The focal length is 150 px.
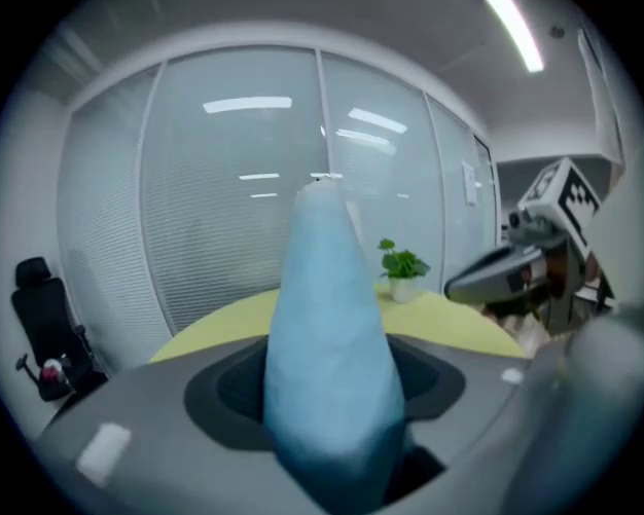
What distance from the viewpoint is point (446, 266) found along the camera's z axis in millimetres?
1275

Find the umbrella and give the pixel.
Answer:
[328, 336]

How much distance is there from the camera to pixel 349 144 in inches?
31.81

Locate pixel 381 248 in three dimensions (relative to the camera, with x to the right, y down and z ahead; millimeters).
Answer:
(225, -36, 567)

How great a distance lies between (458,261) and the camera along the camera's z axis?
134.4 cm

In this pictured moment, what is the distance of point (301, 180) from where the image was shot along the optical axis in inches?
30.21

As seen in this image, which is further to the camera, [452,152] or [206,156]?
[452,152]

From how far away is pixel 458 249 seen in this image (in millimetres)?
1317

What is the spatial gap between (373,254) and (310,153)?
0.72 metres

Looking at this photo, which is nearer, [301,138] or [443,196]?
[301,138]

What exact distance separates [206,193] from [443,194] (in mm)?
1765

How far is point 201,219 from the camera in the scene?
643 millimetres

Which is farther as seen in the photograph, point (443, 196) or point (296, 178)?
point (443, 196)

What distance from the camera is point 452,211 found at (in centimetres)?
120.2

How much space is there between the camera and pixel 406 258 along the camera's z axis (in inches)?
18.63

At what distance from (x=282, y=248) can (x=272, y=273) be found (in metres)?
0.15

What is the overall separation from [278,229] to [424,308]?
72.4cm

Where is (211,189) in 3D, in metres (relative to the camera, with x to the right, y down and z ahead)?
(-0.544, -0.334, 0.635)
